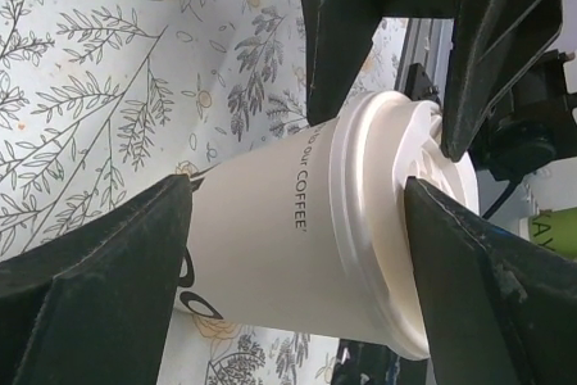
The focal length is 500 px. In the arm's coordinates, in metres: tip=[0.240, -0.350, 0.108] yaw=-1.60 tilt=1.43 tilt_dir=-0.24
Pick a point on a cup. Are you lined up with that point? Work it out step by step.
Cup: pixel (298, 241)
Spot straight below the gripper: (295, 188)
Gap right in the image: about 0.009 m
Gap up in the image: about -0.013 m
Image right, in the arm's axes = (cos(yaw), sin(yaw)) = (cos(-1.60), sin(-1.60)) = (-0.029, -1.000)
Image up, in the arm's axes = (-sin(yaw), cos(yaw)) = (1.000, -0.029)
Move = gap right * image right + gap up * image up = 0.009 * (-0.029, -1.000) + (-0.013) * (1.000, -0.029) = (-0.013, -0.009) m
Target = tip + move = (0.240, -0.350) + (-0.013, -0.009) = (0.227, -0.359) m
Distance to move = sqrt((-0.013)^2 + (-0.009)^2) = 0.016 m
Lined up (within 0.02 m)? 0.016 < 0.02, so yes
